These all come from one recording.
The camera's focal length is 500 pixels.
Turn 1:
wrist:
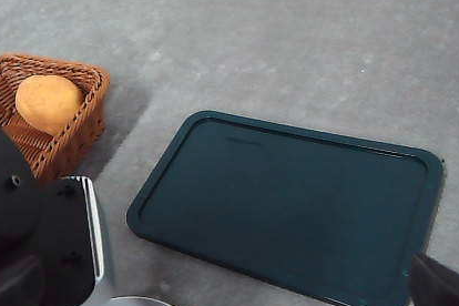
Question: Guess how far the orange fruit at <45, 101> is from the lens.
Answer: 540 mm.

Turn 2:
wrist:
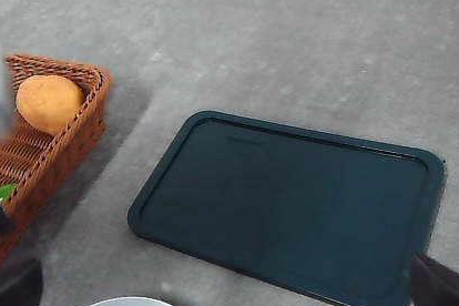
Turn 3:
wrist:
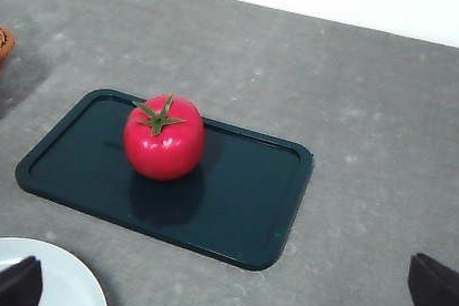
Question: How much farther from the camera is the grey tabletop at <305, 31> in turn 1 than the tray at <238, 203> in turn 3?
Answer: 139 mm.

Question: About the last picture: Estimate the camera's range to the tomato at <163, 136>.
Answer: 455 mm.

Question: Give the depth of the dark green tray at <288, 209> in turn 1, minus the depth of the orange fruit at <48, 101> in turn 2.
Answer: -83 mm.

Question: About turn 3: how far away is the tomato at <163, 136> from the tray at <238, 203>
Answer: 97 mm.

